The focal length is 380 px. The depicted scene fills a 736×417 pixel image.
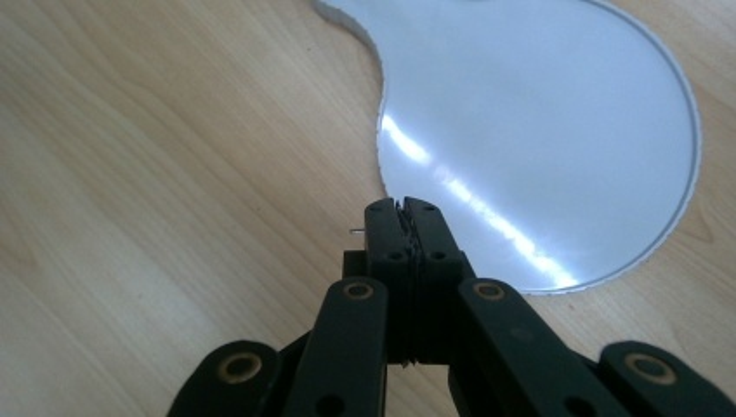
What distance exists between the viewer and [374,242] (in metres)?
0.090

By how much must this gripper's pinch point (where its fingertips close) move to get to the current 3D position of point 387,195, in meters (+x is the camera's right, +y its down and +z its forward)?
(0.002, -0.013, 0.092)

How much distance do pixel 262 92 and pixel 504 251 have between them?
0.167 meters

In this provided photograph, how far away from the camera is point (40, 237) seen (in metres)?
0.235

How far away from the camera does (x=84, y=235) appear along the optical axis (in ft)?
0.762

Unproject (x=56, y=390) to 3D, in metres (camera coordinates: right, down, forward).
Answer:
(-0.187, 0.110, 0.226)

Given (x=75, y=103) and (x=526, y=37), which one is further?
(x=75, y=103)

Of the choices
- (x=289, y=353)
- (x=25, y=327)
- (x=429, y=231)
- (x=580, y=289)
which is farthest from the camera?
(x=25, y=327)

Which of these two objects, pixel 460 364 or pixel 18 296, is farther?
pixel 18 296

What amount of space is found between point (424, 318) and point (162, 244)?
0.200m

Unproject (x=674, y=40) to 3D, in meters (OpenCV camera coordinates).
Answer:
(0.174, -0.095, 0.213)

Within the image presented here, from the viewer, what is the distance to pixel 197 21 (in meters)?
0.237

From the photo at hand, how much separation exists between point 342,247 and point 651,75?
19.3cm

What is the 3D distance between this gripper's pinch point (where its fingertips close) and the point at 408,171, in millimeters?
98

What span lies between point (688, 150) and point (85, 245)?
350 mm

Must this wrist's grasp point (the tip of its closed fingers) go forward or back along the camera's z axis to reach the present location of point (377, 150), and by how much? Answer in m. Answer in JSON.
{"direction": "forward", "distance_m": 0.095}

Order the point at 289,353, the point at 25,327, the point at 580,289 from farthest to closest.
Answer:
the point at 25,327 > the point at 580,289 > the point at 289,353

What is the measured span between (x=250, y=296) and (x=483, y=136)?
16.0 centimetres

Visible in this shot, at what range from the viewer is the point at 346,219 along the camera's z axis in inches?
8.63

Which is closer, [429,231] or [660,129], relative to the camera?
[429,231]

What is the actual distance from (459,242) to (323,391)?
16.2 cm

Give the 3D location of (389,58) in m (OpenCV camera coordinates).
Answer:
(0.013, -0.084, 0.211)

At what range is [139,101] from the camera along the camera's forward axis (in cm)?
23.6

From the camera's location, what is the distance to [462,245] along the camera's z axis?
0.656ft

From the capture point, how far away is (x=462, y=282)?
7.5cm

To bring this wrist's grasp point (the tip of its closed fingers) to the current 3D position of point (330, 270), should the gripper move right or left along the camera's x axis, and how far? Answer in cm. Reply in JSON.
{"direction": "left", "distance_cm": 3.0}

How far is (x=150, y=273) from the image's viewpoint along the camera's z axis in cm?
22.7
